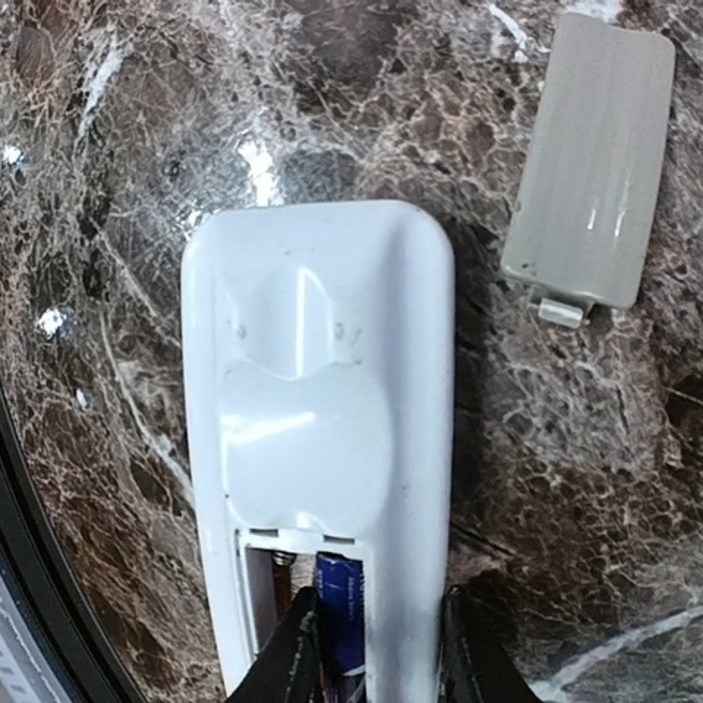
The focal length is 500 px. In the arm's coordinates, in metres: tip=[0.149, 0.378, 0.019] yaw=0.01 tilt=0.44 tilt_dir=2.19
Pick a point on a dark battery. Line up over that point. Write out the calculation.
Dark battery: pixel (340, 609)
Spot straight below the gripper: (382, 607)
Error right in the picture ≈ -0.006 m
Error up in the picture ≈ 0.005 m
Picture right, in the arm's axes = (cos(yaw), sin(yaw)) = (cos(0.01), sin(0.01)) = (1.000, 0.010)
Picture up, in the arm's axes = (-sin(yaw), cos(yaw)) = (-0.010, 1.000)
Move = error right × picture right + error up × picture up = -0.006 × (1.000, 0.010) + 0.005 × (-0.010, 1.000) = (-0.006, 0.005) m
Target = tip + move = (0.149, 0.378) + (-0.006, 0.005) = (0.143, 0.383) m
Length of the move = √((-0.006)² + 0.005²) = 0.008 m
Already lined up (within 0.02 m)? 0.008 < 0.02, so yes
